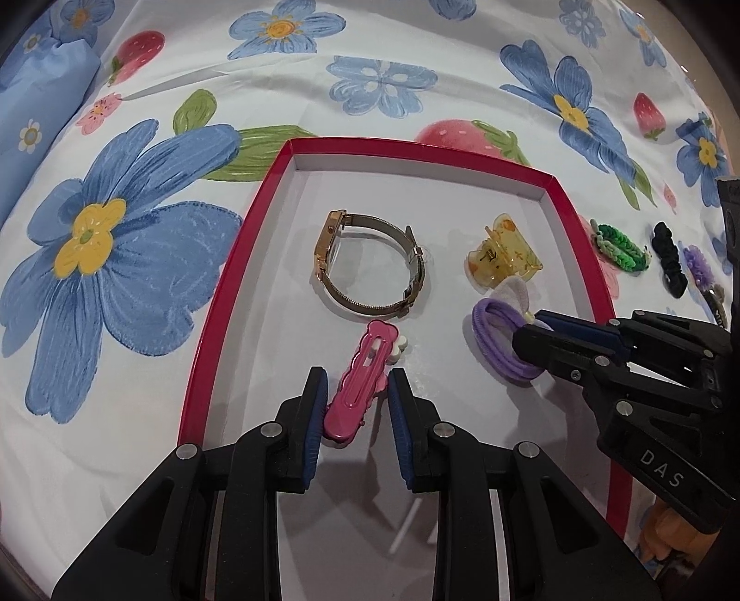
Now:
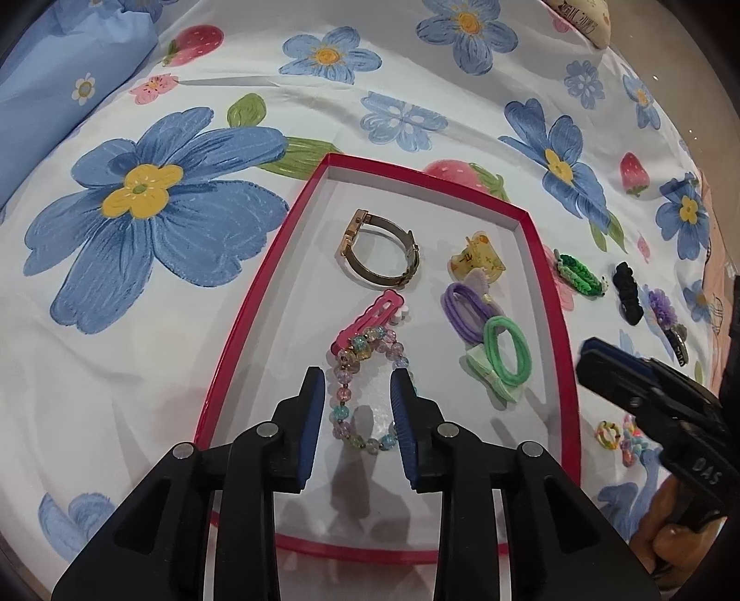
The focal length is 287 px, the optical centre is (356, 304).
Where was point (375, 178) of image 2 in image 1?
[354, 160]
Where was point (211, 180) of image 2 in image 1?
[154, 209]
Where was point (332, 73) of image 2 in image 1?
[290, 46]
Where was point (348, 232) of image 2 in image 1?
[318, 251]
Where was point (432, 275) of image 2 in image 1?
[445, 285]
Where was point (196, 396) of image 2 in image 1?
hidden
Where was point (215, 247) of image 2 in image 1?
[161, 300]
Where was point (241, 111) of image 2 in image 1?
[189, 113]
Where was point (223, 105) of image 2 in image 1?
[168, 112]
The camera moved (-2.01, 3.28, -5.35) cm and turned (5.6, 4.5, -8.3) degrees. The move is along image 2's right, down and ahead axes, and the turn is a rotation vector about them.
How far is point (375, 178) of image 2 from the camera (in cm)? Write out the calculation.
Match in image 1: (354, 160)
Lens distortion: too large to triangulate
Depth by eye ≈ 25.0 cm
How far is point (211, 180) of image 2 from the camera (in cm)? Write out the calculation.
Match in image 1: (154, 209)
Lens distortion: too large to triangulate
Depth by eye ≈ 20.5 cm
